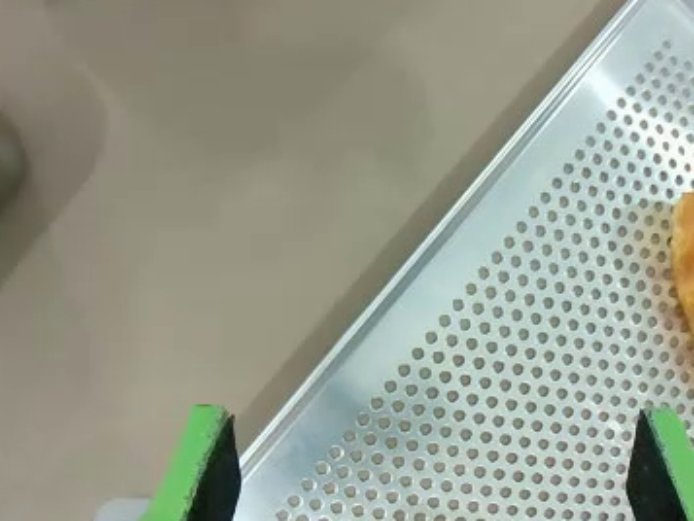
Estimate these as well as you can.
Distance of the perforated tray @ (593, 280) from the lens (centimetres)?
~27.4 cm.
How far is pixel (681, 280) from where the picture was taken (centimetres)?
~26.4 cm.
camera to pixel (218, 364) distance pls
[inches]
~10.3 in.
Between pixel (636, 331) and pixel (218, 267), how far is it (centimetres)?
~17.0 cm.
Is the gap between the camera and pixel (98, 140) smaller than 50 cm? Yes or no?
Yes.
